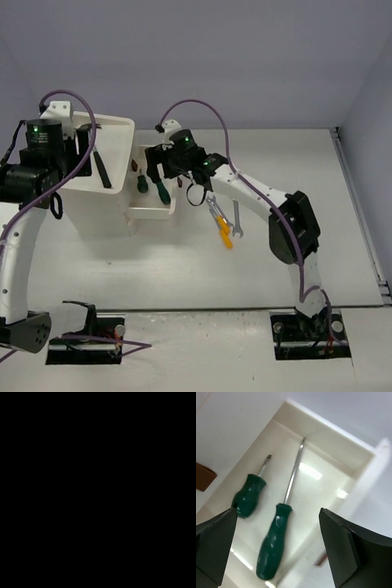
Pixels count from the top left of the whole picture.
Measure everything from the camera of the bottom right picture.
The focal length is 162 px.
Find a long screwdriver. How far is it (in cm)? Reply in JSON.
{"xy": [272, 545], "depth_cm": 20.1}
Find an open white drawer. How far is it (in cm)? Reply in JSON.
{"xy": [352, 465], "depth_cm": 21.2}
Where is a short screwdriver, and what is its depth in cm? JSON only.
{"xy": [248, 496], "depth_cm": 22.1}
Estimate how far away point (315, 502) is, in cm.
23.3
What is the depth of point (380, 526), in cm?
27.2
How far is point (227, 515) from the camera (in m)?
0.129
